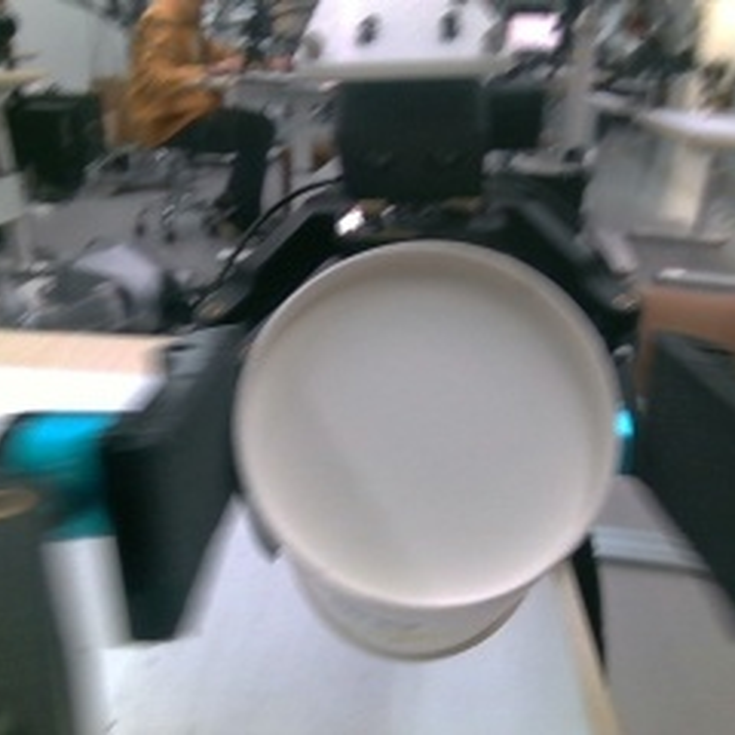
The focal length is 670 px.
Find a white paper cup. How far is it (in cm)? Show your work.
Position in the image: (427, 442)
Opposite edges: (289, 301), (553, 565)
Size in pixels = √((553 - 289)² + (565 - 301)²) = 373 px
Real size ≈ 4.8 cm
Distance = focal length × real size / size in pixels = 670 × 4.8 / 373 = 8.6 cm
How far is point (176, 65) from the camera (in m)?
2.576
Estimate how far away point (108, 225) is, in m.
3.128
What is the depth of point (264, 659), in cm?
30.4
